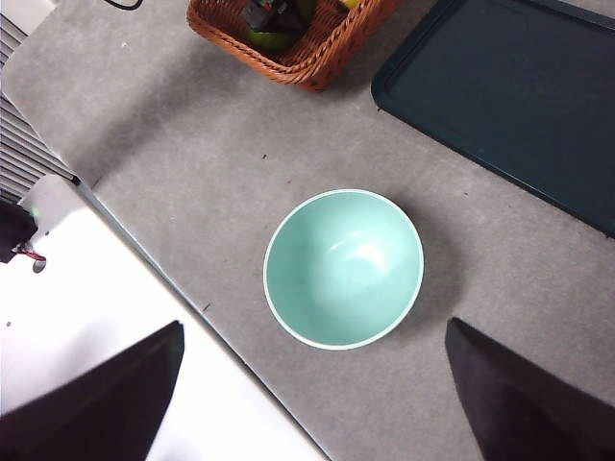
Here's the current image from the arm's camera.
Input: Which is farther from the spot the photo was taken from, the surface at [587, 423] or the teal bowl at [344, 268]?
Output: The teal bowl at [344, 268]
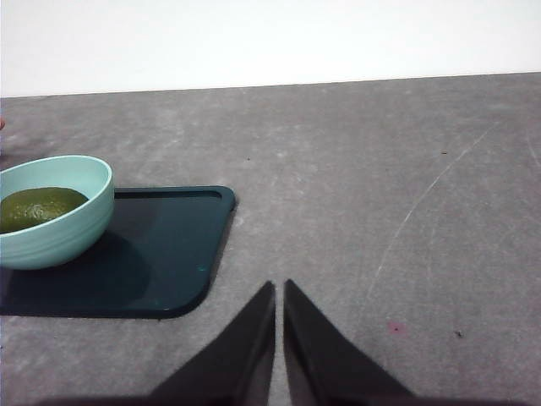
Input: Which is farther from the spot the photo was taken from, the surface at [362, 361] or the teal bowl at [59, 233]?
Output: The teal bowl at [59, 233]
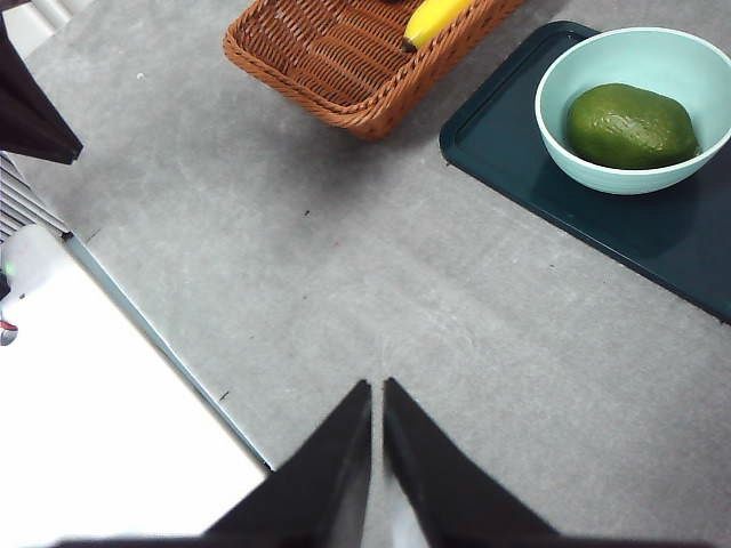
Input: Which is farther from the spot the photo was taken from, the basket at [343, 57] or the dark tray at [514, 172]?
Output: The basket
